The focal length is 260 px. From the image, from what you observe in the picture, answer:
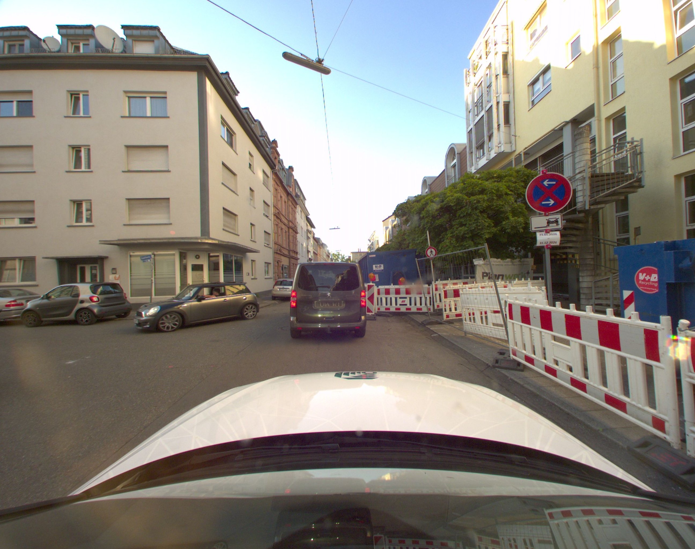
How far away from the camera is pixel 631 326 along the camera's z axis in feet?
7.44

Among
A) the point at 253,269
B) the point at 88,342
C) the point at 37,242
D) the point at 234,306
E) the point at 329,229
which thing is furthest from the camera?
the point at 329,229

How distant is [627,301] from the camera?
11.8ft

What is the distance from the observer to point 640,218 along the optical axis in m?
8.51

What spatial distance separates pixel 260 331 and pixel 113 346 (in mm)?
3314

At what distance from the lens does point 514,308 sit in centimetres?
395

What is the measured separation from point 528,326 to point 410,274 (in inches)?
310

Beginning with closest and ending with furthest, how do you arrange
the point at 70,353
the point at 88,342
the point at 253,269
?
the point at 70,353 < the point at 88,342 < the point at 253,269

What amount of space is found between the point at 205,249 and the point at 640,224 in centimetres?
1845

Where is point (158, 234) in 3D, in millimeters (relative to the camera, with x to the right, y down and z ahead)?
(-9943, -1944, 13329)

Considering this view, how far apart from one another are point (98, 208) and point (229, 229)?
6.08 meters

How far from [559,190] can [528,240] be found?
6762 millimetres

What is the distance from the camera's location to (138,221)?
13.4 metres

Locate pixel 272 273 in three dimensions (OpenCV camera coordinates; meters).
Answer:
(-7.79, 0.04, 25.32)

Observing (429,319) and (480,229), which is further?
(480,229)

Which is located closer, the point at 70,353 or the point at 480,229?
the point at 70,353

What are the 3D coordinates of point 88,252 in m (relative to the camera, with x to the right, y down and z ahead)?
(-13.32, -1.00, 13.14)

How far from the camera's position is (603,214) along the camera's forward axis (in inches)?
383

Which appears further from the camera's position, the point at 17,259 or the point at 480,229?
the point at 17,259

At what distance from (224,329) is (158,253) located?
29.1 feet

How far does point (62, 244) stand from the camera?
13090 mm

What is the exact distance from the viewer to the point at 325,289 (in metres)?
5.92

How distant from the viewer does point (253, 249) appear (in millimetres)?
17340
